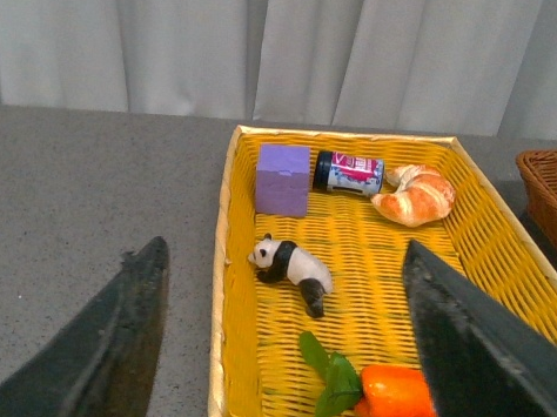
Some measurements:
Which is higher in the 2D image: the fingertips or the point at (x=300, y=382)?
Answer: the fingertips
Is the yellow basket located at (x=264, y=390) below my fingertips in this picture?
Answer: yes
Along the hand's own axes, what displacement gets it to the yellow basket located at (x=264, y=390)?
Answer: 1.1 cm to the right, 26.0 cm down, 14.6 cm forward
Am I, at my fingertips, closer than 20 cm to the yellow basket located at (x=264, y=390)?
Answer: no
